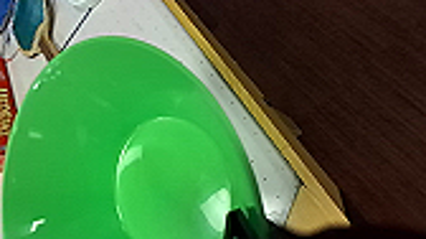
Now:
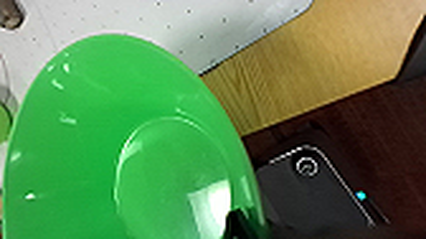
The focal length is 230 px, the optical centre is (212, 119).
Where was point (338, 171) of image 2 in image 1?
out of view
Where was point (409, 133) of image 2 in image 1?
[407, 218]
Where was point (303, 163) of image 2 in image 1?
out of view
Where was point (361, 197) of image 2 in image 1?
out of view
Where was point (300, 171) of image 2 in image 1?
out of view
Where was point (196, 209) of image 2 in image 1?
out of view
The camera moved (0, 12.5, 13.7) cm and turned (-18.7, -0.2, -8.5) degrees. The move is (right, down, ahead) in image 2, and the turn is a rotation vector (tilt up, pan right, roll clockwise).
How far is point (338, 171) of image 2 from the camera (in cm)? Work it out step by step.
Same point in image 1: out of view, so can't triangulate
Estimated depth ≈ 62.8 cm
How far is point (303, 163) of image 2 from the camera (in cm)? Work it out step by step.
Same point in image 1: out of view, so can't triangulate
Estimated depth ≈ 65.5 cm
